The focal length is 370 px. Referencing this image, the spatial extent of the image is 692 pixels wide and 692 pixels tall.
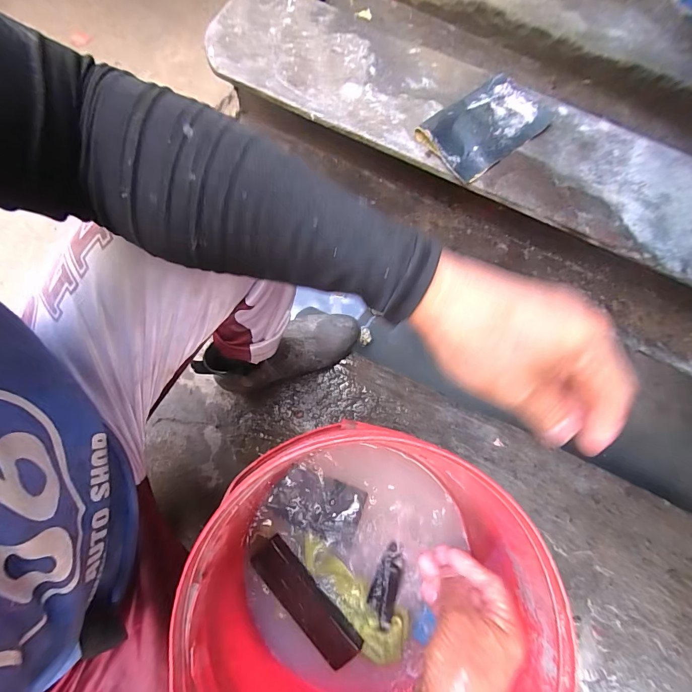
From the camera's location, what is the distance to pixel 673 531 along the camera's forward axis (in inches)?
25.64

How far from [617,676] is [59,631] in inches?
31.39

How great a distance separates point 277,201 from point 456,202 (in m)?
0.30

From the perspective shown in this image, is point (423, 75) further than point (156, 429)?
No

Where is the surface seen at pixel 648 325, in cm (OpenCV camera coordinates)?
(34.9, -2.4, 42.8)

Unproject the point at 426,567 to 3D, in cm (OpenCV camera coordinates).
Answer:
(8.0, 22.0, 36.9)

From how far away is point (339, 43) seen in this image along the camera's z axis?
1.155 feet

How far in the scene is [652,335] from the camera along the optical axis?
0.42 metres

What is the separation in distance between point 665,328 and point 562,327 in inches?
14.08

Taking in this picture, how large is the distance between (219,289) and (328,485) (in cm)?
29.1

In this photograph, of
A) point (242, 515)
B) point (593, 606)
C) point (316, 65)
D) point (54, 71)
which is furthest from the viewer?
point (593, 606)

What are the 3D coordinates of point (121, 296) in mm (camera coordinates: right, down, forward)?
(-177, -39, 293)

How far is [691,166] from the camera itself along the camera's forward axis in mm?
340

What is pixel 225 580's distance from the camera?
1.279 ft

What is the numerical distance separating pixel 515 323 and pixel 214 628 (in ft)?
1.26

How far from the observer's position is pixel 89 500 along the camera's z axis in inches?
10.50

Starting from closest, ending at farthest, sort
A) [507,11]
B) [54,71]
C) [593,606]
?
[54,71] < [593,606] < [507,11]

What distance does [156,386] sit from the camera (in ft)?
1.20

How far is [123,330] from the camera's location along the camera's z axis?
1.002 feet

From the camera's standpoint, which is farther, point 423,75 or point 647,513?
point 647,513

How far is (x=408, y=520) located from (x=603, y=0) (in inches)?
59.08

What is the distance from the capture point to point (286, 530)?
462mm
